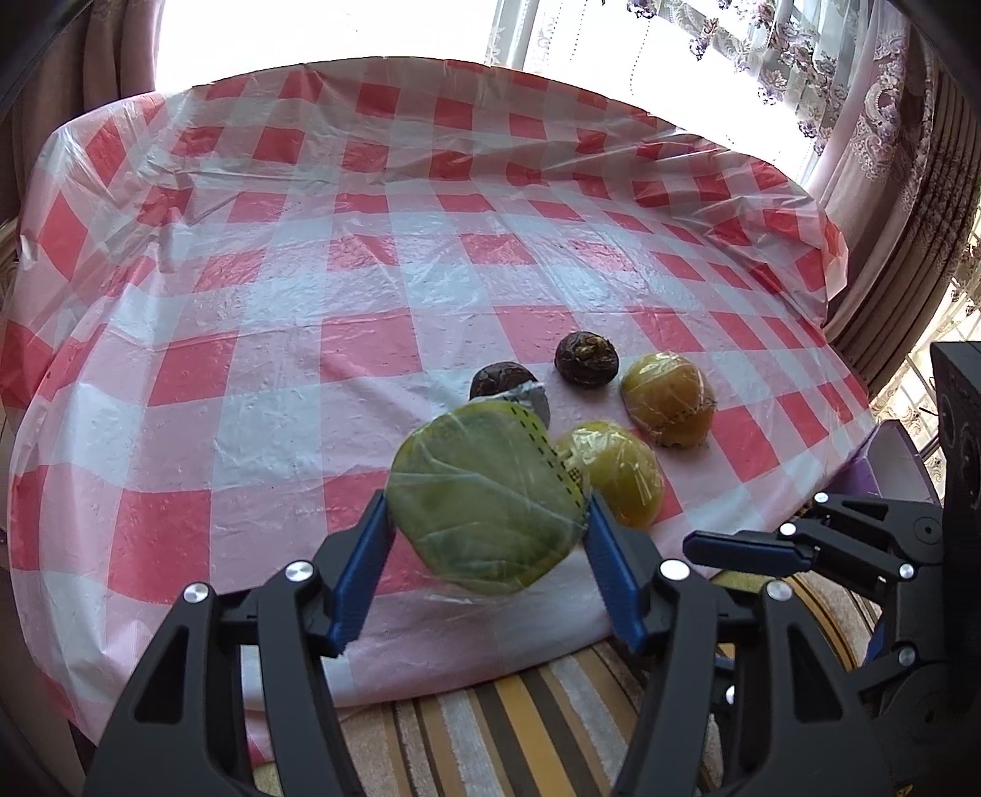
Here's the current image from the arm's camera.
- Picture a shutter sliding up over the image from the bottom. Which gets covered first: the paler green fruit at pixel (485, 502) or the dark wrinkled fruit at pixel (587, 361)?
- the paler green fruit
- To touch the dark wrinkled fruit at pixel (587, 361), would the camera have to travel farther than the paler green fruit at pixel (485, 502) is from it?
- yes
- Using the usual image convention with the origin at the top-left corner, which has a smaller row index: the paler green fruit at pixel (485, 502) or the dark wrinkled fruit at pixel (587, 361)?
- the dark wrinkled fruit
